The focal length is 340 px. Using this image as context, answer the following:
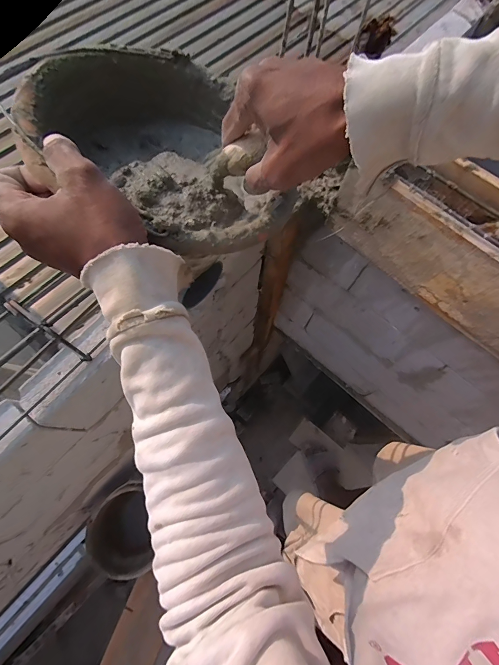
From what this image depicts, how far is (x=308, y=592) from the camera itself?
23.72 inches

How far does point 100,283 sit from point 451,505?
41.0 centimetres

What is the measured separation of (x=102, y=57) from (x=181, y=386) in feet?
1.129

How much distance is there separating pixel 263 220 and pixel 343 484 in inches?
49.34

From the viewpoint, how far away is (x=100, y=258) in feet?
0.787

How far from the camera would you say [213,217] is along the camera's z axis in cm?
33.2

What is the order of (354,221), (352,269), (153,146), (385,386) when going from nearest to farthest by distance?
(153,146), (354,221), (352,269), (385,386)

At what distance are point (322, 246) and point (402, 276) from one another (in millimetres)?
200

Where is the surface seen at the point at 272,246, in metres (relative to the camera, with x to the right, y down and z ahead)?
(0.054, -0.203, 0.806)

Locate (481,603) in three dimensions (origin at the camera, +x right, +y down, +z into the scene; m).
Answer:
(0.184, 0.216, 0.269)

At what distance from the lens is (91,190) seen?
0.788 ft

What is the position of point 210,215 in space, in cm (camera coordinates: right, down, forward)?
(-3.8, -11.3, 33.1)

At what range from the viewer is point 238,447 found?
0.961 feet

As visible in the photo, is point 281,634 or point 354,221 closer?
point 281,634

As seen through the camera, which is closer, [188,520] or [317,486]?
[188,520]

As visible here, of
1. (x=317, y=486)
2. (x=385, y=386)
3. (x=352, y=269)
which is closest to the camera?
(x=352, y=269)

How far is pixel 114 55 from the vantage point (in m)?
0.348

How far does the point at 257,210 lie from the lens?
36.5 centimetres

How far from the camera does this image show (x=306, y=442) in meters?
1.369

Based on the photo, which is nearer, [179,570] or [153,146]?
[179,570]

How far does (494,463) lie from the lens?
0.355 m

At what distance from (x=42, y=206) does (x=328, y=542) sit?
49.0cm

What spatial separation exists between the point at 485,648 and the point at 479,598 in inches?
2.21
